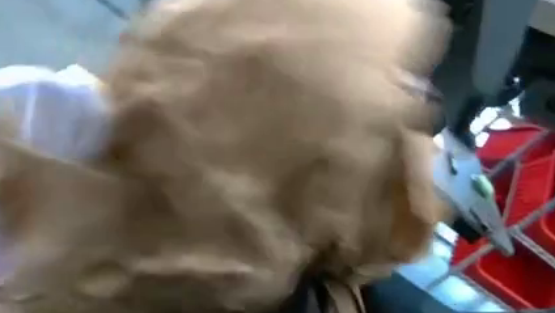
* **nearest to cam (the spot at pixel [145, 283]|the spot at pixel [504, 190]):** spot at pixel [145, 283]
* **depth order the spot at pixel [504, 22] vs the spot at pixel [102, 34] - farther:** spot at pixel [102, 34]
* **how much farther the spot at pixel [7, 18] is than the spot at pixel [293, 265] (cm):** 180.3
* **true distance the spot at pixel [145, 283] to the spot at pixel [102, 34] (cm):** 243.1
